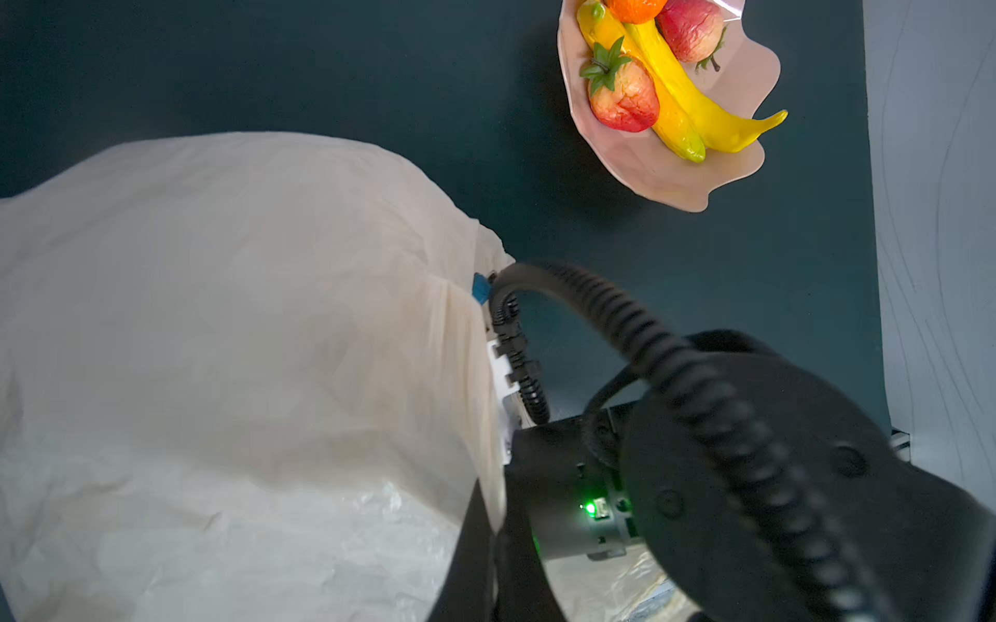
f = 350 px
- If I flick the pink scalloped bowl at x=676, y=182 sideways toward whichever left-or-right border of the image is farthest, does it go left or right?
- left
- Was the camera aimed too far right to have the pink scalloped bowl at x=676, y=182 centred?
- no
